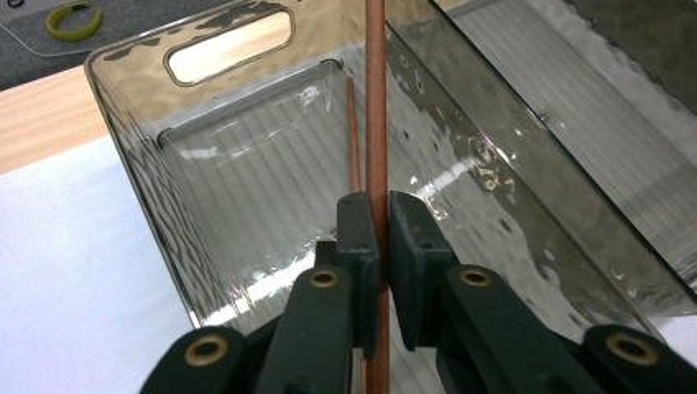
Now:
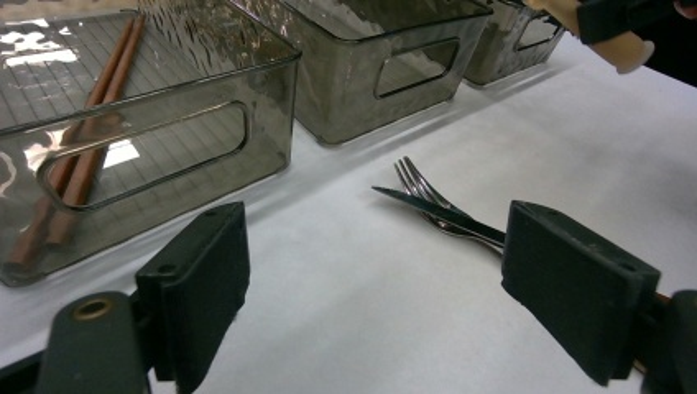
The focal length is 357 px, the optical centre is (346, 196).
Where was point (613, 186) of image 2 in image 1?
out of view
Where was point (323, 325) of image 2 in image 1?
out of view
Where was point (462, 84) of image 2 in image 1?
out of view
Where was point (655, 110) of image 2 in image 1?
out of view
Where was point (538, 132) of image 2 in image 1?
out of view
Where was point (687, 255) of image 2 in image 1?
out of view
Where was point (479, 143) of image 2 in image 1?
out of view
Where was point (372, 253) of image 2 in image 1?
out of view
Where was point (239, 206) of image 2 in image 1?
on the gripper
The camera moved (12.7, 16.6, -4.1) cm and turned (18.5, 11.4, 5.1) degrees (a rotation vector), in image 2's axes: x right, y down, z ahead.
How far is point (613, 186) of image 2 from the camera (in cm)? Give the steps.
Same point in image 1: out of view, so can't triangulate
Estimated depth ≈ 27.2 cm
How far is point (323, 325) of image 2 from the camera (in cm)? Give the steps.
Same point in image 1: out of view, so can't triangulate
Estimated depth ≈ 16.3 cm
